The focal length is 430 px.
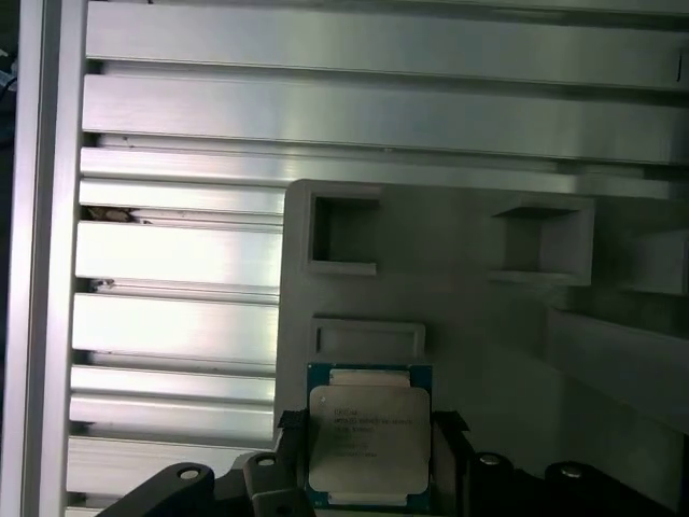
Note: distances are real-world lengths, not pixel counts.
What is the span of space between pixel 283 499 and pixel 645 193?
238 millimetres

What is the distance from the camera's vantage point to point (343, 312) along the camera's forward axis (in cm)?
22.3

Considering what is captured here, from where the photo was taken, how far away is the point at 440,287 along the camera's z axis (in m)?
0.222

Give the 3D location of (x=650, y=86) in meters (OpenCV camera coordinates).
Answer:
(0.164, -0.095, 0.225)

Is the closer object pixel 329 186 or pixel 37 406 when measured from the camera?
pixel 329 186

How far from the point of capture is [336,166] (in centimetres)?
22.8

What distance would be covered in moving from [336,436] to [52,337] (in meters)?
0.181

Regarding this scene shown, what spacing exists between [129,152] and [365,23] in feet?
0.477

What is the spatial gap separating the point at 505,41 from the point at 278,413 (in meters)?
0.232

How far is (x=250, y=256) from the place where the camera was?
0.230 metres

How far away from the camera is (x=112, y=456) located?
234 mm

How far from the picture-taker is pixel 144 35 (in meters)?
0.228

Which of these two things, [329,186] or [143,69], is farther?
[143,69]

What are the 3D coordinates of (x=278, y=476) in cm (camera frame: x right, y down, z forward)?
(-1.6, 5.0, 9.9)

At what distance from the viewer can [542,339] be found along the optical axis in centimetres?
22.2

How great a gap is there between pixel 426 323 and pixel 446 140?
9.8 centimetres

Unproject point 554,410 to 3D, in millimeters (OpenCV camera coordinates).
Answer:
(111, 78, 223)

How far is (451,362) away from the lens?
8.77 inches

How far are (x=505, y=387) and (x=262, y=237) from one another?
151 mm

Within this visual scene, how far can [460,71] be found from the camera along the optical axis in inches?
8.90
